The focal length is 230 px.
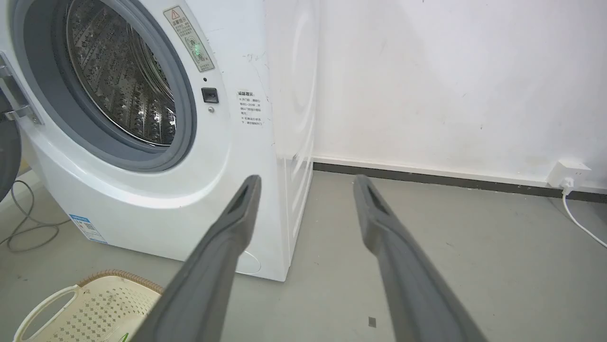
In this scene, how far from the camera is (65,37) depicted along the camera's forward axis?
41.8 centimetres

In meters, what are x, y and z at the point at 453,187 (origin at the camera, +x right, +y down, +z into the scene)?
(0.590, 0.071, 0.901)

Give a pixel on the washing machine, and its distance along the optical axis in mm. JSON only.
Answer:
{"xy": [133, 218], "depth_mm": 548}

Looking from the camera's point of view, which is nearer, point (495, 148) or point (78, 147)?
point (78, 147)

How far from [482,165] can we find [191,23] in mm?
987

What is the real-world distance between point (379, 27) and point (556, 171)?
31.94 inches

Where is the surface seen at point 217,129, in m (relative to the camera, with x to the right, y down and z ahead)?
(-0.133, -0.063, 0.375)

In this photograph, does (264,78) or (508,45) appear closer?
(264,78)

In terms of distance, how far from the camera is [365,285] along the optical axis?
60.4cm

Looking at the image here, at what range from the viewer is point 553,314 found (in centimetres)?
52.9

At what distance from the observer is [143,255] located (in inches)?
26.29

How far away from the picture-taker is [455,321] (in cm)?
5.4

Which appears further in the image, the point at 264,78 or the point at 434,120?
the point at 434,120

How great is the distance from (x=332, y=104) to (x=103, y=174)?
26.53 inches

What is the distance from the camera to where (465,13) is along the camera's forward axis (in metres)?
0.612

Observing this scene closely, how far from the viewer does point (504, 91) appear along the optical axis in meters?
0.699

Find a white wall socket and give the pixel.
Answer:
[566,174]

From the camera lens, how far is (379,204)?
0.094m

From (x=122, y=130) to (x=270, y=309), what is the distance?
0.545 m
